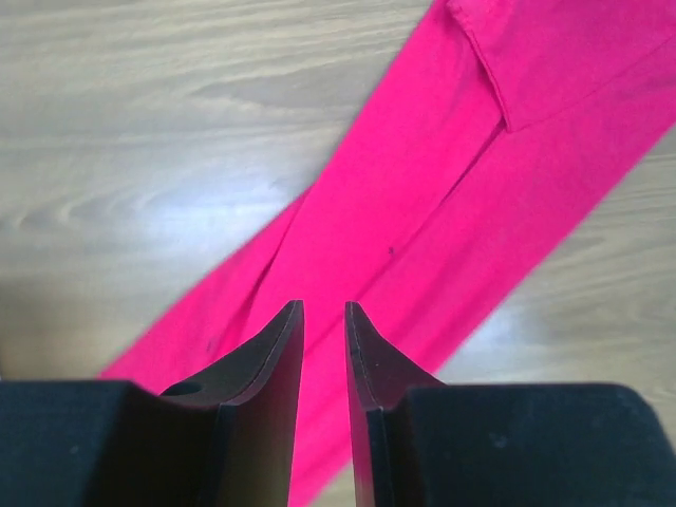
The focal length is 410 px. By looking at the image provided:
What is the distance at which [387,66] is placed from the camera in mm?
310

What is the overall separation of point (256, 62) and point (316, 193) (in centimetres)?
10.6

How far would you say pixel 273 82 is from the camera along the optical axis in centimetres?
30.7

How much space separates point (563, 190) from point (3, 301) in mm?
439

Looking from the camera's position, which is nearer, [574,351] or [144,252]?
[144,252]

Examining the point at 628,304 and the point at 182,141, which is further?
the point at 628,304

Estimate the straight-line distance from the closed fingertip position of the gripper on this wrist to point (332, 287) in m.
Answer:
0.17

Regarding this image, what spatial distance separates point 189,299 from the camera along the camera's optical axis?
0.32 meters

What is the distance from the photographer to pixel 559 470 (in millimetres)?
29

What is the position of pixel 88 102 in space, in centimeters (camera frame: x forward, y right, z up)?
(30.1, -18.6, 11.4)

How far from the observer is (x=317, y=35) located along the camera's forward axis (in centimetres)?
30.5

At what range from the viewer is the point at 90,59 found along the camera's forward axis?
0.976 feet

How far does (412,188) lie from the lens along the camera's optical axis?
314 millimetres

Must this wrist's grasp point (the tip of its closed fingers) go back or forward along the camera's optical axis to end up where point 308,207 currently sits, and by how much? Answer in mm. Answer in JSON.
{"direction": "forward", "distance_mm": 163}

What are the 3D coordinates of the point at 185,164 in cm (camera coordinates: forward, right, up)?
(30.9, -11.7, 7.1)

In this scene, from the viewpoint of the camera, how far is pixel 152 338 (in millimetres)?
318

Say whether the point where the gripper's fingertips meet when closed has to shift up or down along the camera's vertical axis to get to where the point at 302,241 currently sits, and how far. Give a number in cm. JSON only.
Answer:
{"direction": "up", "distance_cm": 3.2}

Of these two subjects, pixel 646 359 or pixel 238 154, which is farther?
pixel 646 359

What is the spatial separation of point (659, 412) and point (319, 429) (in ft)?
0.96

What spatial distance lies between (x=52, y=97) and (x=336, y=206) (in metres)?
0.22

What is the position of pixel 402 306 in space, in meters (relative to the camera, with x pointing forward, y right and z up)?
(0.327, 0.049, -0.038)

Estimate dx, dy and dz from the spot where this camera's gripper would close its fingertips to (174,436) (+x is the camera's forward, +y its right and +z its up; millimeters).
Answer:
(-105, -12, -1)

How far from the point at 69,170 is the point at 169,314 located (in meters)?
0.13

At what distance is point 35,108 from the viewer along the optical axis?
29.9 cm

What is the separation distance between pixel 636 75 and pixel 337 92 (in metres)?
0.23
